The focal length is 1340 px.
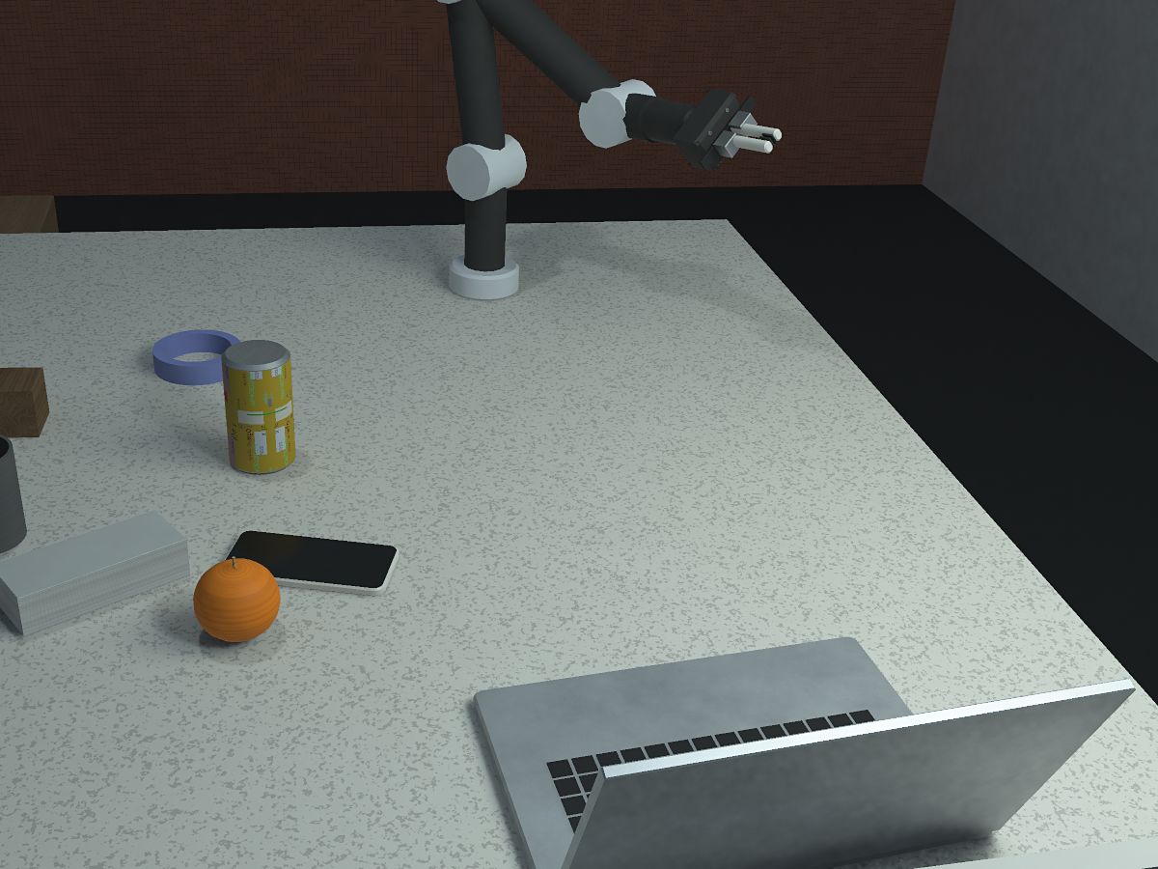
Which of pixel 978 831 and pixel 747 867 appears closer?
pixel 747 867

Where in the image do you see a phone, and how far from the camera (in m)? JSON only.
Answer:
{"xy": [319, 562], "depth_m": 1.202}

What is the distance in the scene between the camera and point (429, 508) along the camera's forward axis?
130.7 cm

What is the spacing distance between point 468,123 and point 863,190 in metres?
3.762

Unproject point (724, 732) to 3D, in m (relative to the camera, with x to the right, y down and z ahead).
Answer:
(0.111, 0.228, 1.026)

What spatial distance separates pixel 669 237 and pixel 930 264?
273.2cm

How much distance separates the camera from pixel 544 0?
4653 millimetres

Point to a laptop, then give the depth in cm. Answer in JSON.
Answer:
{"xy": [772, 780], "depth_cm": 77.0}

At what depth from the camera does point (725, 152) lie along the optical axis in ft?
4.957

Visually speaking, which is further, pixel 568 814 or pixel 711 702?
pixel 711 702

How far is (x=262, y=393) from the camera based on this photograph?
129.8cm

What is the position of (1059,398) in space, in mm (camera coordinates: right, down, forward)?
(1312, -99, 3665)

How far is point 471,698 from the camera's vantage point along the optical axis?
106.3cm

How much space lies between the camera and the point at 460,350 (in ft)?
5.329

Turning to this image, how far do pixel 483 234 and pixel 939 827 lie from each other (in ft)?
3.411

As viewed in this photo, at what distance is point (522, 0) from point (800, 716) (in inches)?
38.16

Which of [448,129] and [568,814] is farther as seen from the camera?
[448,129]

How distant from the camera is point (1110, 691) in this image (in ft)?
2.615

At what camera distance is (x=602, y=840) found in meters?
0.778
